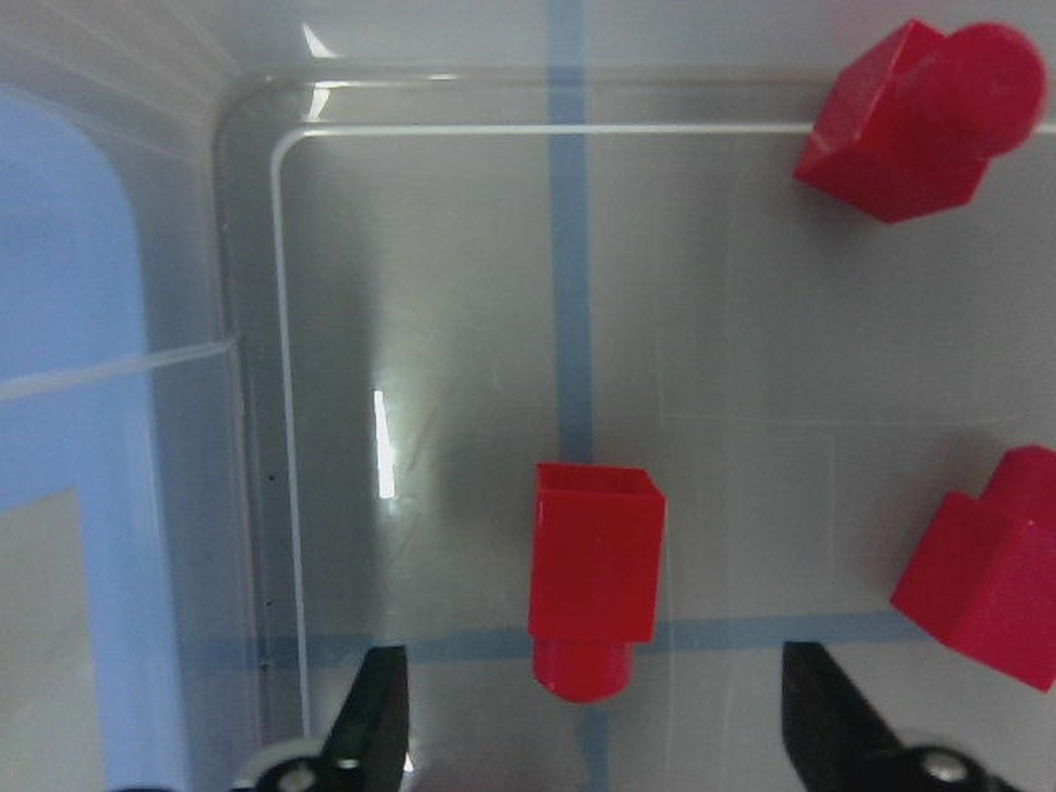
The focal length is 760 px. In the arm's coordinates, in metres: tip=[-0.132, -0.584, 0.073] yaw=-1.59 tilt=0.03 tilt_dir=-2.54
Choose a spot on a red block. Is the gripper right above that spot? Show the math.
Red block: at (599, 515)
Going straight down, the gripper lands at: (581, 618)
Error right in the image: about 0.004 m
Error up in the image: about 0.026 m
Image right, in the arm's axes = (cos(yaw), sin(yaw)) = (cos(-1.59), sin(-1.59)) = (-0.019, -1.000)
Image up, in the arm's axes = (-sin(yaw), cos(yaw)) = (1.000, -0.019)
Move = error right * image right + error up * image up = 0.004 * (-0.019, -1.000) + 0.026 * (1.000, -0.019) = (0.026, -0.004) m
Goal = tip + move = (-0.132, -0.584) + (0.026, -0.004) = (-0.106, -0.588) m
Distance to move = sqrt(0.026^2 + (-0.004)^2) = 0.026 m
Lined up (within 0.02 m)? 0.026 >= 0.02, so no
